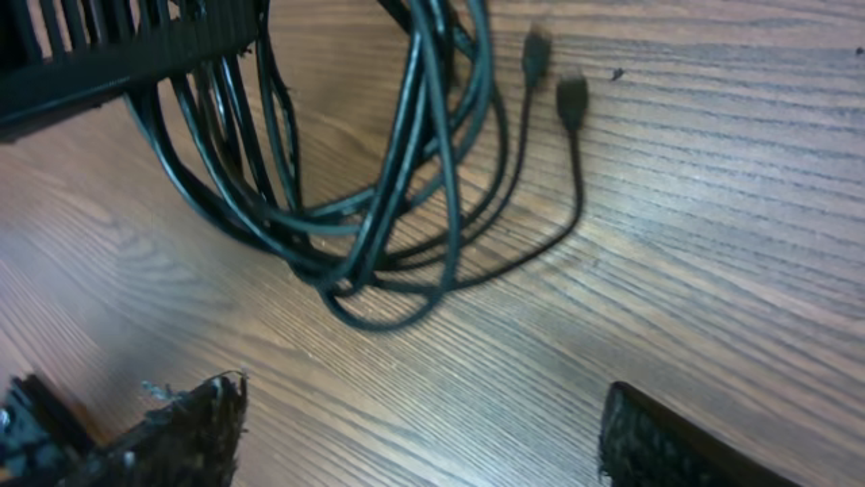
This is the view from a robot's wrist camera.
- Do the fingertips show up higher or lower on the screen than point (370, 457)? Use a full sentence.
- In the photo, the fingertips appear higher than point (370, 457).
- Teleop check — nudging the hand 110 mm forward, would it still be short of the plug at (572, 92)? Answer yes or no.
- Yes
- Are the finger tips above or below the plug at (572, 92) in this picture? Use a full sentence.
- In the picture, the finger tips are below the plug at (572, 92).
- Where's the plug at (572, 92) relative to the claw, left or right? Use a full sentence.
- To center on the plug at (572, 92), the arm must translate right.
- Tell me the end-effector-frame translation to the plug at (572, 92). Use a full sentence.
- The gripper should go 79 mm right, 45 mm up and 186 mm forward.
